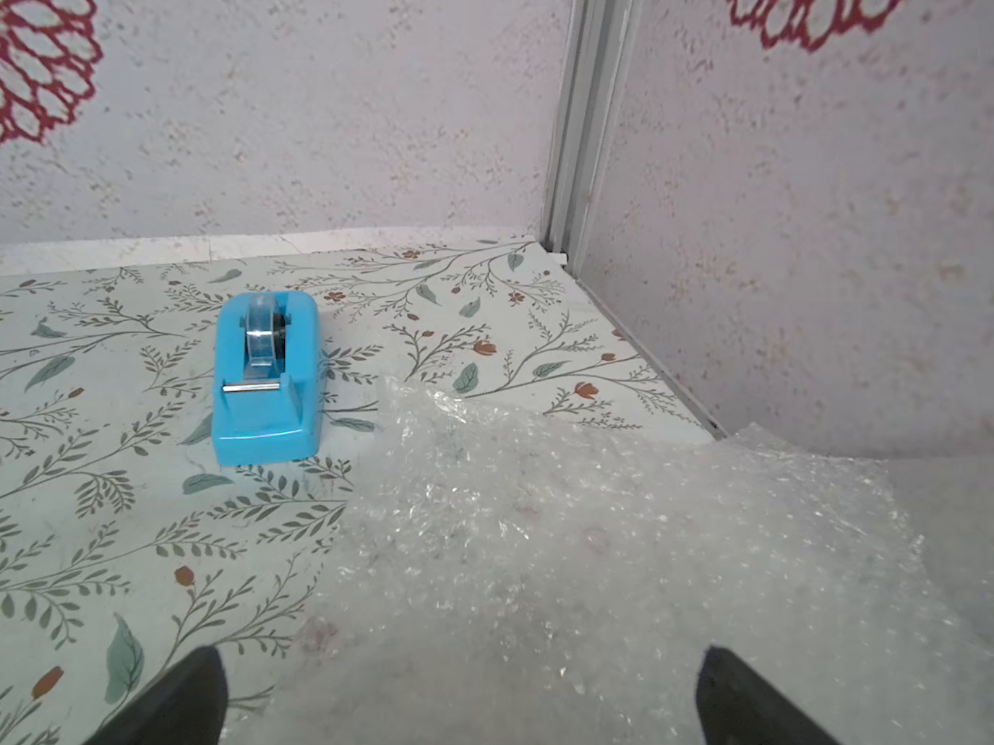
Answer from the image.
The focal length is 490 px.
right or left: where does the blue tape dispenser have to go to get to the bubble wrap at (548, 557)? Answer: right
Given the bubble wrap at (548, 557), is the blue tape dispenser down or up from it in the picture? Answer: up
